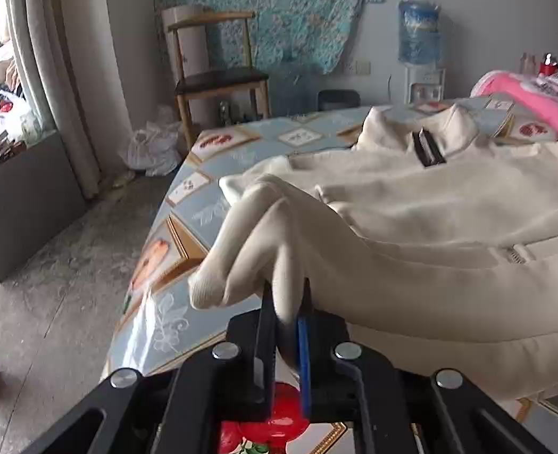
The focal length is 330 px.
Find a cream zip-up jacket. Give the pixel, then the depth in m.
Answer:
(460, 210), 0.286 m

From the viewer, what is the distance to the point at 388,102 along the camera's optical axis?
1874 mm

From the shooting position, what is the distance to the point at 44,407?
589 millimetres

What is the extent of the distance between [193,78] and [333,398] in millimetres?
1563

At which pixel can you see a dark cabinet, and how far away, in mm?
[18,200], 970 mm

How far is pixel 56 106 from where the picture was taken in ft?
3.597

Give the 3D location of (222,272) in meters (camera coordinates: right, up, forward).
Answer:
(-0.023, -0.018, 0.129)

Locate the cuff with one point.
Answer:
[210,289]

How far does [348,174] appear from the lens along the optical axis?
1.210 feet

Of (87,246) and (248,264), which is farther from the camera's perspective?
(87,246)

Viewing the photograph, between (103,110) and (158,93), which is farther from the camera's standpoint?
(158,93)

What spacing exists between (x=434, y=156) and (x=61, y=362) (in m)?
0.994

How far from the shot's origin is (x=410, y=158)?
40.2 cm

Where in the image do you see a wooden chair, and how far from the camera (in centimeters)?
(216, 72), 143.4 centimeters

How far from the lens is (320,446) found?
6.13 inches

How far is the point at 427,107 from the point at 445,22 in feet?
4.982

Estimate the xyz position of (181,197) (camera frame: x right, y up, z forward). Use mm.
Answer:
(-128, 38, 413)

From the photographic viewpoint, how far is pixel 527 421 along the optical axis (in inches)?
4.88

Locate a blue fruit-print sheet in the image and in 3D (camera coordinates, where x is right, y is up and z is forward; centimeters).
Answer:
(285, 450), at (0.3, -12.8, 15.6)

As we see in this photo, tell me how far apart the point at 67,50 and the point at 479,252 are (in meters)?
1.774

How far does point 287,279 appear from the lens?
0.112 meters

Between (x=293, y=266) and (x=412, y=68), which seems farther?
(x=412, y=68)
